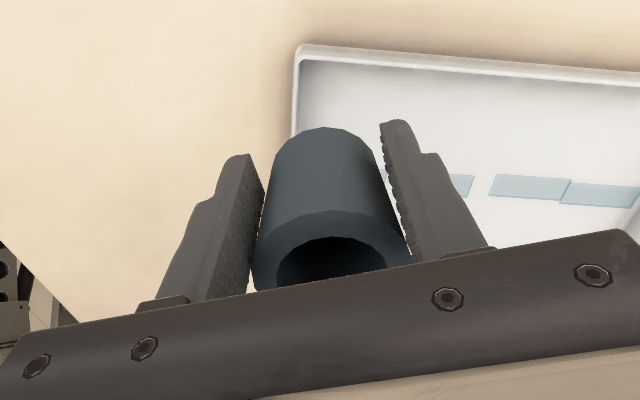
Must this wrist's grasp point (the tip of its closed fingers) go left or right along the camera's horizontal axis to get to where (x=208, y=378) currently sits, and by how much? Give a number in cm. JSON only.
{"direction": "left", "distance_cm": 1.6}

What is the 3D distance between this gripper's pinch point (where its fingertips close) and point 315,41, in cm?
18.9

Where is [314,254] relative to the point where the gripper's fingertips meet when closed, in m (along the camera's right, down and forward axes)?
(-0.002, 0.038, 0.004)

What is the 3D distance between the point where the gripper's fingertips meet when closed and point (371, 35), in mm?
193

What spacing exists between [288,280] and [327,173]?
1.59 inches

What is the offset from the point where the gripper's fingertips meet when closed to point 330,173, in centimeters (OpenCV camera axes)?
(0.4, 0.7, -2.5)

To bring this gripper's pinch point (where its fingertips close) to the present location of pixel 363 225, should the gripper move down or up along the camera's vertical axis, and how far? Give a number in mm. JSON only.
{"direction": "down", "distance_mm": 23}

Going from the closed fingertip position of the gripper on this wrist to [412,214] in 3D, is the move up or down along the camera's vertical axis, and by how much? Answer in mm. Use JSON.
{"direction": "down", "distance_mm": 20}

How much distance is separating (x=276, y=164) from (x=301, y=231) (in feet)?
0.168

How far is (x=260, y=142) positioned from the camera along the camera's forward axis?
1.167 ft

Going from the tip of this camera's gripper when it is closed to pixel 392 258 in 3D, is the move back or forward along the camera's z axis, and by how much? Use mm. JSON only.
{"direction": "back", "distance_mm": 34}

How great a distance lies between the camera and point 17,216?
1.327 ft

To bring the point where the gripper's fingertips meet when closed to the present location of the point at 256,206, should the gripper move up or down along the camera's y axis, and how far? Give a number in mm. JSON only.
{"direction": "down", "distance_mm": 18}

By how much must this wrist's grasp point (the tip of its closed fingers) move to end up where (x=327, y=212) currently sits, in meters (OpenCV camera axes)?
(0.003, 0.019, -0.043)

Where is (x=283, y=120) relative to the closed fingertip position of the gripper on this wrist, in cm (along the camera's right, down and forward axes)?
(-3.2, -5.5, 19.1)

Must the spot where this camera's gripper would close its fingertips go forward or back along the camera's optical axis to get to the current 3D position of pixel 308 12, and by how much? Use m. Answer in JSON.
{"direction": "forward", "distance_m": 0.141}

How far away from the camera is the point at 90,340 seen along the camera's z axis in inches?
2.73

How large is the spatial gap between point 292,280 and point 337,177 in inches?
1.62

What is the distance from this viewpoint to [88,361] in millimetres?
66

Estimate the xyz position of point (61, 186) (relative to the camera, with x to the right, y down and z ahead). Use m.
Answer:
(-0.258, -0.013, 0.383)
